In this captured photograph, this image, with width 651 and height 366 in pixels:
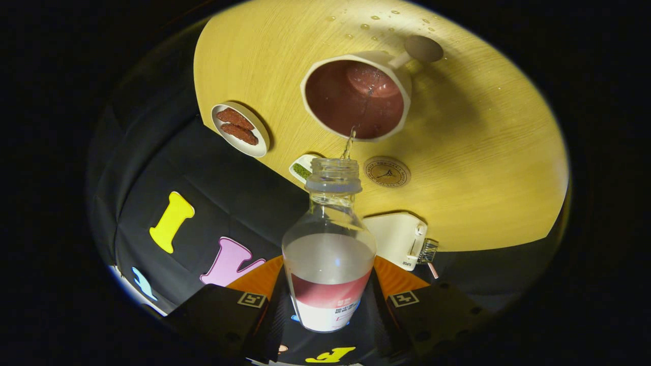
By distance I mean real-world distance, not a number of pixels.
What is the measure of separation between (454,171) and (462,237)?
0.38 metres

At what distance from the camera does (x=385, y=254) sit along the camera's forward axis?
0.33m

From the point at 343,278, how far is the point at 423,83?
0.22 m

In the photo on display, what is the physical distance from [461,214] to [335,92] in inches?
15.88

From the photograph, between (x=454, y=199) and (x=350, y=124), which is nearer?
(x=350, y=124)

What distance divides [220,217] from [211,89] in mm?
514

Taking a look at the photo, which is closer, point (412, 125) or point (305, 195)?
point (412, 125)

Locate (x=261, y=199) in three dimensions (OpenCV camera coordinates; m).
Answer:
(-0.269, 0.041, 0.614)

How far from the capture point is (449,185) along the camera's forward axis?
0.836 feet

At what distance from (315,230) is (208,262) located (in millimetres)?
688

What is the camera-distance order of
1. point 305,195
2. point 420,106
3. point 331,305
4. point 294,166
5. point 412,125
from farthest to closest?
point 305,195, point 294,166, point 412,125, point 420,106, point 331,305

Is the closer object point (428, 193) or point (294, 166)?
point (428, 193)

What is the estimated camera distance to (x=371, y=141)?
4.92 inches

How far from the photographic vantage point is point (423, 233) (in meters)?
0.37

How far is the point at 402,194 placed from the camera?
14.02 inches

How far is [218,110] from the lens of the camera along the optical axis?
0.30m

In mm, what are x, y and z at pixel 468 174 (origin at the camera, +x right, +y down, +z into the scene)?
(232, -30, 207)

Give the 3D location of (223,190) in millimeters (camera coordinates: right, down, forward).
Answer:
(-426, 5, 567)

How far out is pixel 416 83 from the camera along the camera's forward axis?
131 mm

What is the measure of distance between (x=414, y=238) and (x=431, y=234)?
0.21 m

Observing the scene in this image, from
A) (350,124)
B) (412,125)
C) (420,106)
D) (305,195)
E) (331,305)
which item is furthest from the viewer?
(305,195)

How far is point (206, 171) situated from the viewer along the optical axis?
0.56 meters

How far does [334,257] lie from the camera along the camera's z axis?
0.08 m
